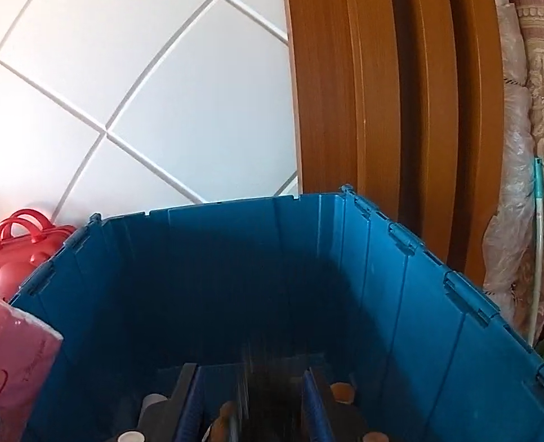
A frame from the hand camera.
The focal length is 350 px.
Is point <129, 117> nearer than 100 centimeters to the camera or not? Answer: Yes
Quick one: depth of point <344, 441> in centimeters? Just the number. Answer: 6.8
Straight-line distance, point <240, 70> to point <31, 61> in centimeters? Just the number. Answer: 52.3
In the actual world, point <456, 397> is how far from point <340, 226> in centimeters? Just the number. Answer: 33.0
